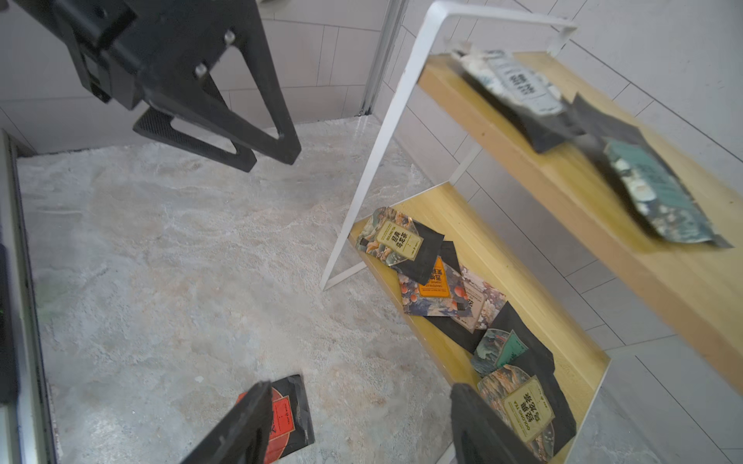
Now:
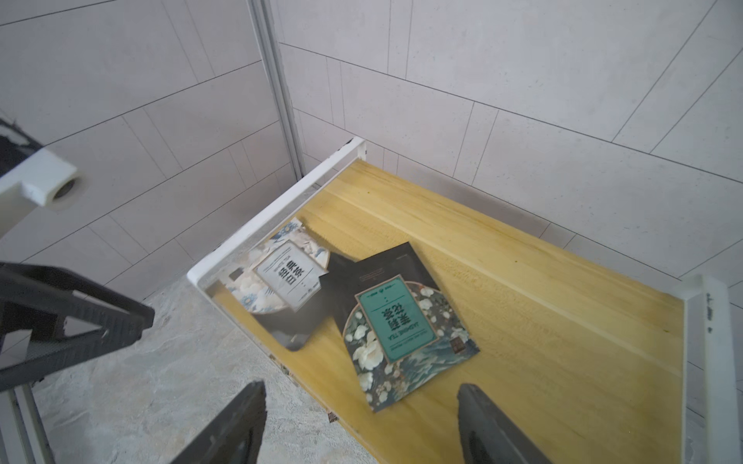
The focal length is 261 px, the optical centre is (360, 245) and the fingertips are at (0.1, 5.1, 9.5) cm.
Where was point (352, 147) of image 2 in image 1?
[557, 25]
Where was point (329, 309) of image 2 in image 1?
[570, 137]
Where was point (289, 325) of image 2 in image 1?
[533, 123]
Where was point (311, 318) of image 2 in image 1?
[554, 133]
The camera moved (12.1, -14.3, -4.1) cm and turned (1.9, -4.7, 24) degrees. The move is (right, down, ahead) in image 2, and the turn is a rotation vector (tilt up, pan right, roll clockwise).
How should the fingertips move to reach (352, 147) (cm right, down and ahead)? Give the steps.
In image 1: (557, 25)
Lens distortion: small
Without the rotation = (557, 25) rotated by (-1.9, 4.7, -24) degrees = (475, -37)
Disparity in y = -37 - 147 = -184 px
Pixels from centre = -37 - 245 = -282 px
Depth = (focal length × move down - pixels from centre × move ahead) / disparity = (261 × (-14.3) - (-282) × (-4.1)) / (-184) = (-3732.3 - 1156.2) / (-184) = -4888.5 / (-184) = 26.6 cm
Right of the camera ≈ -0.8 cm
Down from the camera ≈ -9.3 cm
Offset = (right, down, depth) - fingertips = (-0.8, -9.3, 26.6) - (0.1, 5.1, 9.5) = (-0.9, -14.4, 17.1) cm
Between the fingers? no
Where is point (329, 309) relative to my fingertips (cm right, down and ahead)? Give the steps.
In image 1: (570, 137)
Lens distortion: small
Without the rotation = (570, 137) rotated by (-1.9, 4.7, -24) degrees = (537, 57)
Disparity in y = 57 - 309 = -252 px
Pixels from centre = 57 - 245 = -188 px
Depth = (focal length × move down - pixels from centre × move ahead) / disparity = (261 × (-14.3) - (-188) × (-4.1)) / (-252) = (-3732.3 - 770.8) / (-252) = -4503.1 / (-252) = 17.9 cm
Right of the camera ≈ -2.1 cm
Down from the camera ≈ 4.1 cm
Offset = (right, down, depth) - fingertips = (-2.1, 4.1, 17.9) - (0.1, 5.1, 9.5) = (-2.2, -1.0, 8.4) cm
Between the fingers? no
